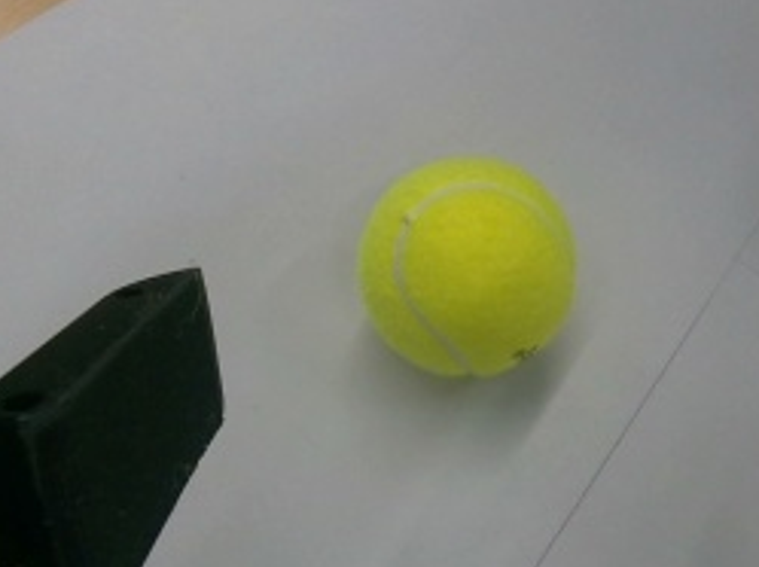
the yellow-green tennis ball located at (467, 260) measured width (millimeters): 61
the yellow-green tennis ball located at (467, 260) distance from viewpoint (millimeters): 174
